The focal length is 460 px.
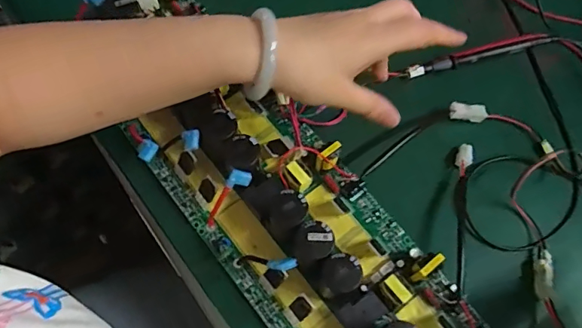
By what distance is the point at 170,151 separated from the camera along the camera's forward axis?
413mm

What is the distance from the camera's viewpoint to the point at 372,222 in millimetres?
401

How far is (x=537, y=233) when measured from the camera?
0.40 m

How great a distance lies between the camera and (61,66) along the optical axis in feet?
0.96

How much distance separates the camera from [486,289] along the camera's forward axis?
1.266 feet

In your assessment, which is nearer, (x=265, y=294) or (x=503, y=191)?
(x=265, y=294)

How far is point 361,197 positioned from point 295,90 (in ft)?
0.43

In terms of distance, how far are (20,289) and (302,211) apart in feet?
0.62

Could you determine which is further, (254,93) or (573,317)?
(573,317)

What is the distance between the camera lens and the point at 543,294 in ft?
1.22

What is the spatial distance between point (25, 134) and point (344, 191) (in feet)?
0.83

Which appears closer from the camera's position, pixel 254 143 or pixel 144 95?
pixel 144 95

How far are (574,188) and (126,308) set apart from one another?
0.48 meters

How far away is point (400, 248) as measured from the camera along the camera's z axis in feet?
1.29

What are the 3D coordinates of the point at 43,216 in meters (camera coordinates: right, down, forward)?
(-0.463, 0.097, 0.862)

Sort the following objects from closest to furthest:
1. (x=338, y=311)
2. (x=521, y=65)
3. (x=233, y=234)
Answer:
(x=338, y=311)
(x=233, y=234)
(x=521, y=65)

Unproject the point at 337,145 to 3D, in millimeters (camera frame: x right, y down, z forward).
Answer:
(39, -16, 392)

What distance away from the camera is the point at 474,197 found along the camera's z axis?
41.9cm

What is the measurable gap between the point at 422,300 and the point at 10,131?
33.5 cm

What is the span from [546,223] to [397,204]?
132 mm

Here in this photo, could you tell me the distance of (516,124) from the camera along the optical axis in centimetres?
44.1

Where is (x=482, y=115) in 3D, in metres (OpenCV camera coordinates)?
(0.181, -0.045, 0.437)

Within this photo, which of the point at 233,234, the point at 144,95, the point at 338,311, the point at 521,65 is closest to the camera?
the point at 144,95
